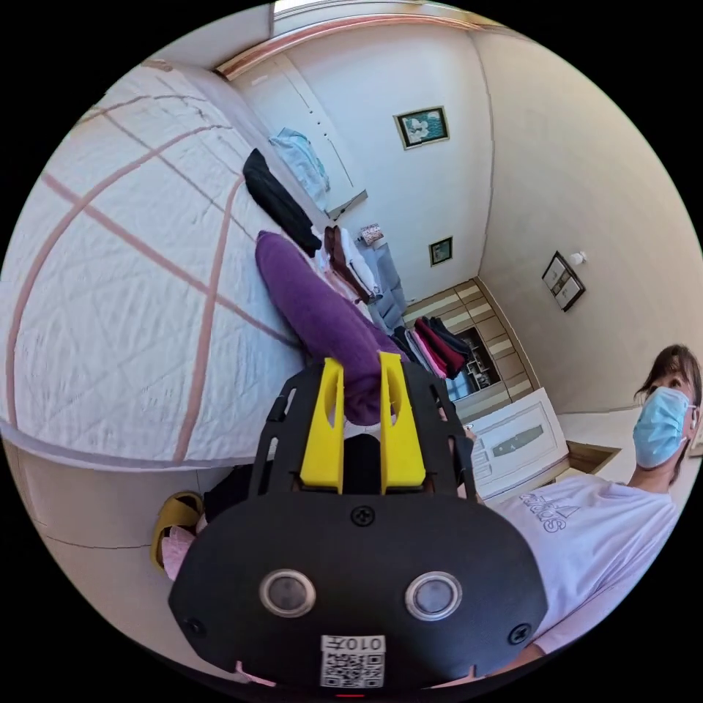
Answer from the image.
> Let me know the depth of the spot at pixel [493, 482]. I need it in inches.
84.1 inches
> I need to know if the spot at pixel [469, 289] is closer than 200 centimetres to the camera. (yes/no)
no
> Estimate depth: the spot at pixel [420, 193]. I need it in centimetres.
243.1 centimetres
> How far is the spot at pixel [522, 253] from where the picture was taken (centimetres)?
271.4 centimetres
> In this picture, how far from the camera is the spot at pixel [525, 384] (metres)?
3.939 metres
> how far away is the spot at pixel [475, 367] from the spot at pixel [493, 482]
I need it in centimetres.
322.1 centimetres
